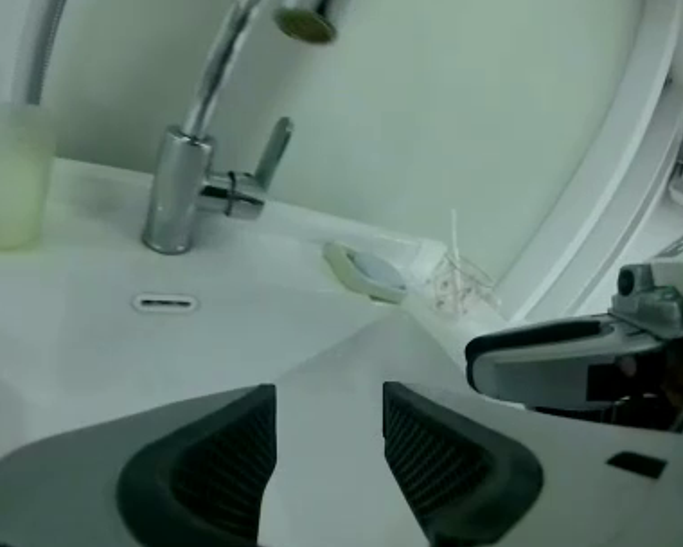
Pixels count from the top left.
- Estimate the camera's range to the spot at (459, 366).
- 13.0 inches
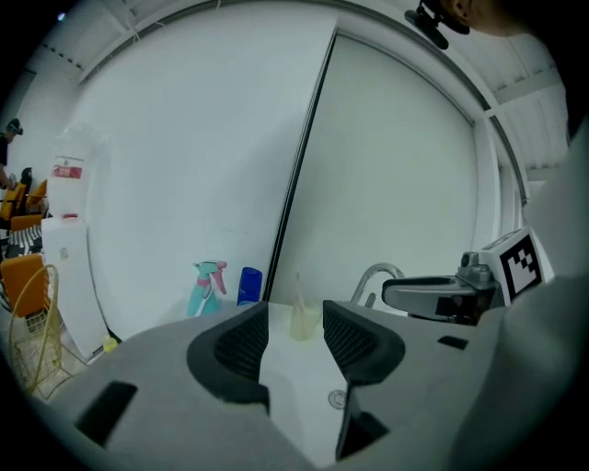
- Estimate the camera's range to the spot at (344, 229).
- 20.9 inches
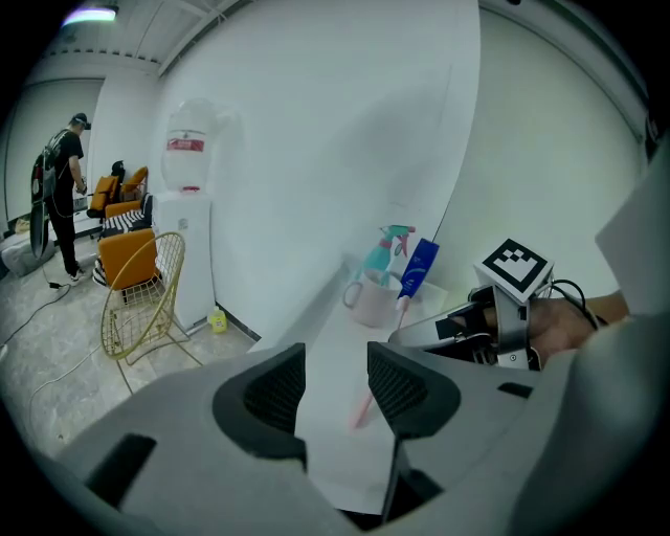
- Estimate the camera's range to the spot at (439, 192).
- 14.7 inches
